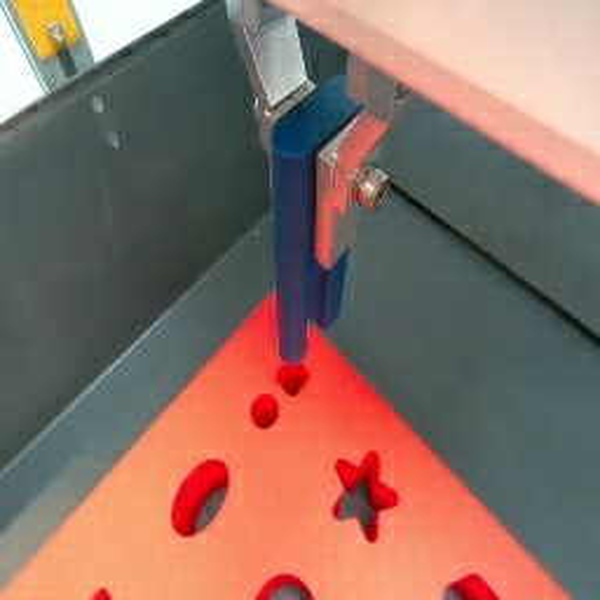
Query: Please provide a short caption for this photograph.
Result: A gripper holding a blue object over a red-orange board with shaped cut-outs.
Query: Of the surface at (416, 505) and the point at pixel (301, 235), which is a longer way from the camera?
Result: The surface at (416, 505)
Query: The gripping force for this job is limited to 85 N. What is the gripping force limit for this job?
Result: The gripping force limit for this job is 85 N.
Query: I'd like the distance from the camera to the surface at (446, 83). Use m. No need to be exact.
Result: 0.07 m
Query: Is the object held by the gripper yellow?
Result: No, the object held by the gripper is blue.
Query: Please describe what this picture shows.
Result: A metal gripper holds a blue object with a pronged shape above a red-orange board that has variously shaped holes cut into it, inside a dark grey bin.
